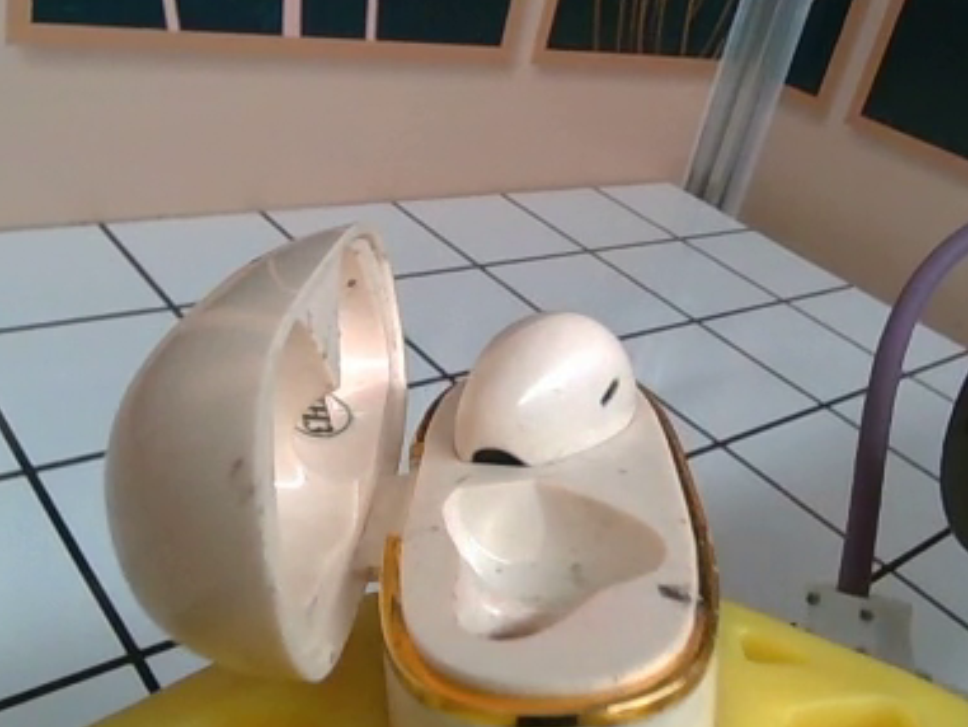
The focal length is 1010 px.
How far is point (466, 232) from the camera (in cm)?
67.8
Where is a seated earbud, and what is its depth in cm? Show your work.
Location: (552, 387)
Opposite edges: (463, 388), (636, 388)
Apparent size = 636 - 463 = 173 px
Actual size ~ 1.5 cm
Depth = focal length * actual size / apparent size = 1010 * 1.5 / 173 = 8.8 cm
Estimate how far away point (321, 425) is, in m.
0.083
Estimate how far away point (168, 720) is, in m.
0.068
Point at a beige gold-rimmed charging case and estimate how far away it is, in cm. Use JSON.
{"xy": [544, 591], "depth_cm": 6.8}
